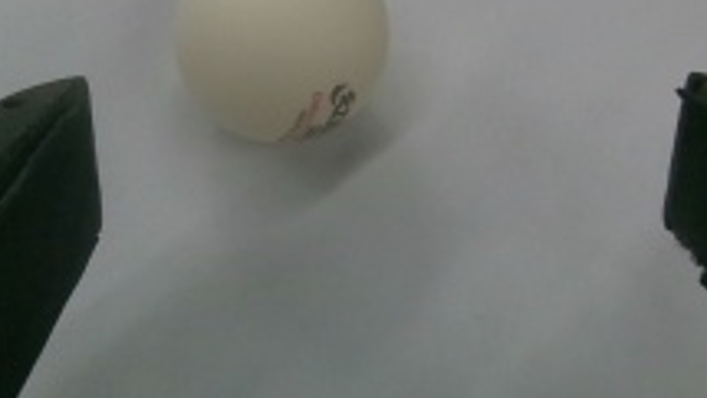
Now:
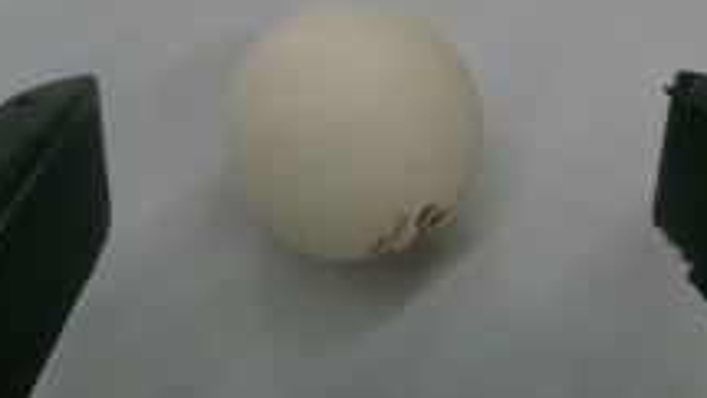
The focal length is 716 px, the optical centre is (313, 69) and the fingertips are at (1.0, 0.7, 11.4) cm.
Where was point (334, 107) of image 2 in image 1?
[260, 7]
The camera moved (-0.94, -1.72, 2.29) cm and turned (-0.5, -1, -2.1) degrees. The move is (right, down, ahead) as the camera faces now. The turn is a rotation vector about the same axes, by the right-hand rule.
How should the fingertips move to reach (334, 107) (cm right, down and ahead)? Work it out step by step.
Same point in image 1: (260, 7)
Lens distortion: small
Corrected for the turn = (260, 7) rotated by (0.5, 1, 2.1) degrees = (275, -1)
Parallax in y = -1 - 107 = -108 px
Pixels from centre = -1 - 69 = -70 px
Depth = (focal length * move down - pixels from centre * move ahead) / parallax = (716 * (-1.72) - (-70) * 2.29) / (-108) = (-1231.52 - (-160.3)) / (-108) = -1071.22 / (-108) = 9.9 cm
Right of the camera = (x - centre x) * depth / focal length = (334 - 313) * 9.9 / 716 = 0.3 cm
Down from the camera = (y - centre y) * depth / focal length = (107 - 69) * 9.9 / 716 = 0.5 cm
Offset = (right, down, depth) - fingertips = (0.3, 0.5, 9.9) - (1.0, 0.7, 11.4) = (-0.7, -0.2, -1.5) cm
Between the fingers? yes
